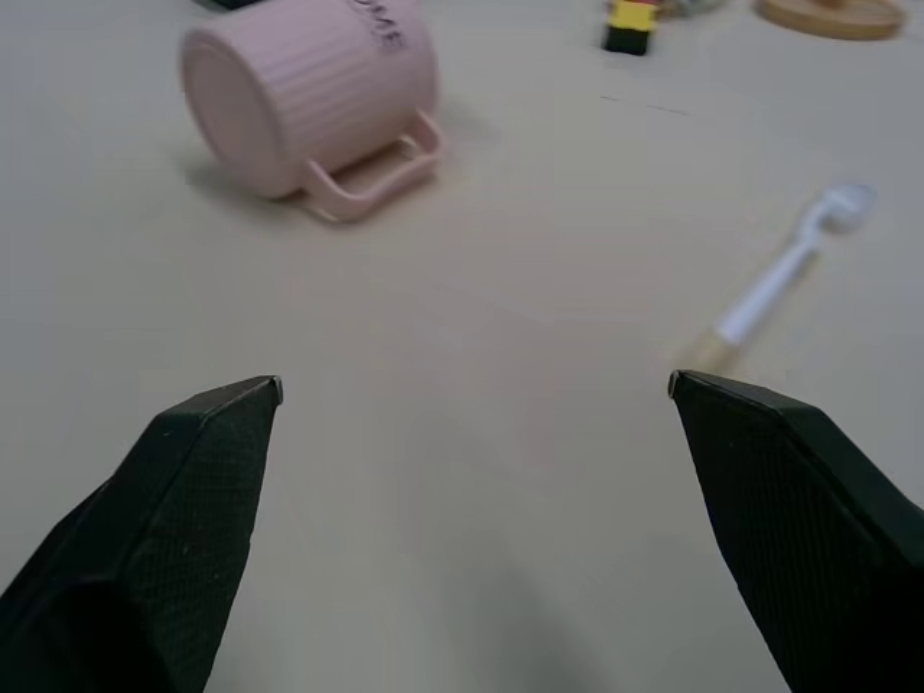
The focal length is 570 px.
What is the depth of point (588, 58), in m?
0.404
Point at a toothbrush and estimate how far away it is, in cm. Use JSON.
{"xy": [781, 277], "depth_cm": 24.3}
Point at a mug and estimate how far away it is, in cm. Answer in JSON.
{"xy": [311, 94], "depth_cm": 23.0}
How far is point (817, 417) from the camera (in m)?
0.072
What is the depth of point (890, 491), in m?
0.061
